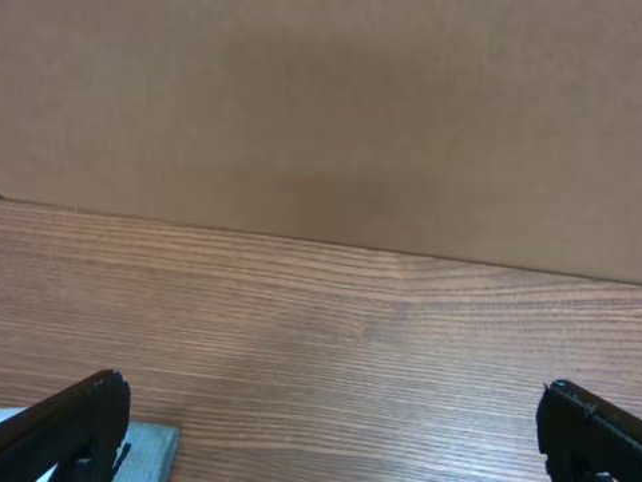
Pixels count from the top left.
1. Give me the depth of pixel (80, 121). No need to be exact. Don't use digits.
thirty-one centimetres
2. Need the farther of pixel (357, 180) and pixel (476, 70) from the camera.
pixel (357, 180)
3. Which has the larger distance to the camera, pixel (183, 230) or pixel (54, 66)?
pixel (183, 230)
